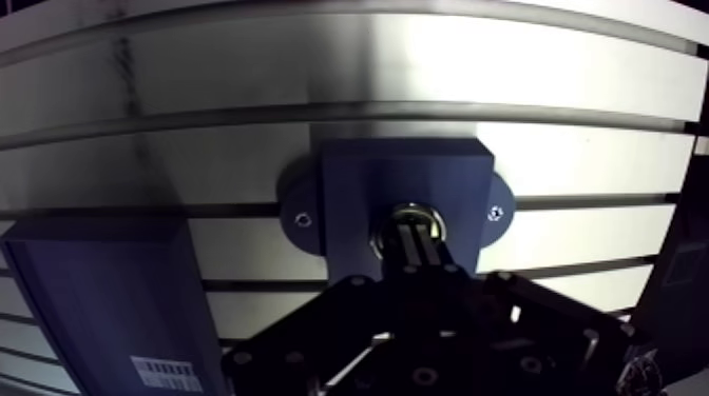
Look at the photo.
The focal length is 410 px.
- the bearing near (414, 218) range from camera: 17.3 cm
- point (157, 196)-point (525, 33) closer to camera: point (525, 33)
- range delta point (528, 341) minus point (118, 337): -15.5 cm
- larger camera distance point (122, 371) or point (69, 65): point (122, 371)
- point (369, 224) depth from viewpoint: 17.9 cm
